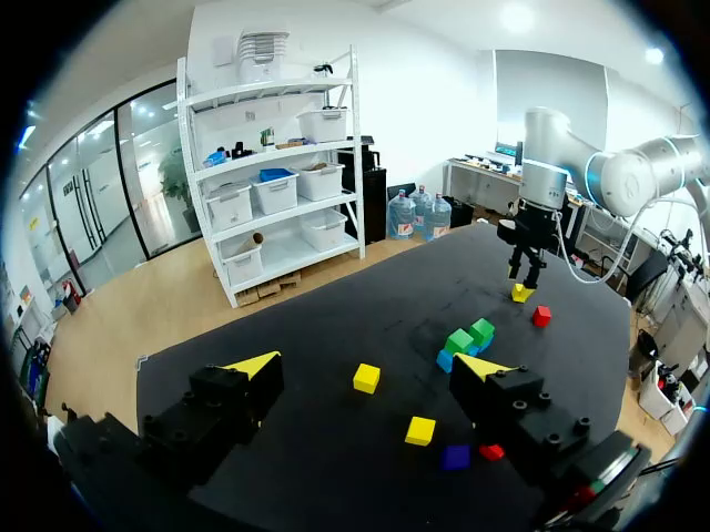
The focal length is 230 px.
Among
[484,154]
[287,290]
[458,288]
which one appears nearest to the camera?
[458,288]

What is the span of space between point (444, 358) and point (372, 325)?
0.15 metres

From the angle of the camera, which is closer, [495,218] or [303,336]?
[303,336]

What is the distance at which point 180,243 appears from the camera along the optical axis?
2479mm

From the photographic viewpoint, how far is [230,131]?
1.32 metres

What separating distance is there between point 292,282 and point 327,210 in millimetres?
684

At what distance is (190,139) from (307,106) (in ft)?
3.20

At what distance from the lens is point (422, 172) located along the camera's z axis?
250.9 centimetres

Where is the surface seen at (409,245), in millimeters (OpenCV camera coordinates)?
(419, -241, 2179)

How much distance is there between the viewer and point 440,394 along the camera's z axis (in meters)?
0.30

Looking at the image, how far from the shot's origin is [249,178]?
1501 millimetres

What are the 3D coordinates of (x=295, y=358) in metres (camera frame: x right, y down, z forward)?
(-0.117, 0.147, 0.360)

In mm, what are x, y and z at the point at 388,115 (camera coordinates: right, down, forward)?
(229, -1537, 1939)

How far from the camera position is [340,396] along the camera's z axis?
0.999 feet

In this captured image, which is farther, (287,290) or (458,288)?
(287,290)

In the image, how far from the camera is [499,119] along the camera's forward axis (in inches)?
93.05

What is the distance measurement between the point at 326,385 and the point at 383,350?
0.11 metres

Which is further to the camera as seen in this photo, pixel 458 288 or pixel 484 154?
pixel 484 154

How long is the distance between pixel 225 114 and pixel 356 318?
71.16 inches

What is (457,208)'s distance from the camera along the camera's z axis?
2.37 m

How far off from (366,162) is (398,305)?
1799 millimetres

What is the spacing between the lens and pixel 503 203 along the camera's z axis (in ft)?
8.95

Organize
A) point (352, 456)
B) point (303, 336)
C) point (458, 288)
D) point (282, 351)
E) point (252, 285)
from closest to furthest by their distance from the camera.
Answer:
1. point (352, 456)
2. point (282, 351)
3. point (303, 336)
4. point (458, 288)
5. point (252, 285)
